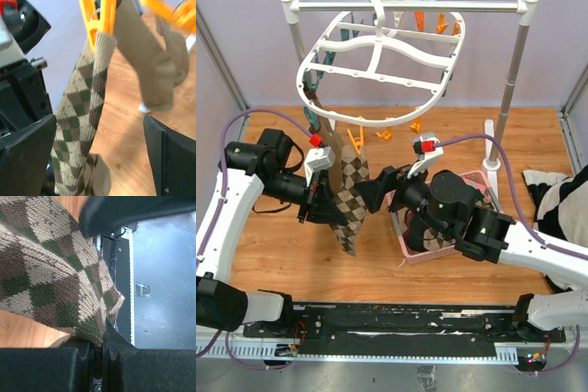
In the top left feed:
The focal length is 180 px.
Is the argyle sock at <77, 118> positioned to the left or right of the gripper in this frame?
left
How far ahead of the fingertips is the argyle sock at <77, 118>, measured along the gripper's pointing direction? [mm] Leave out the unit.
10
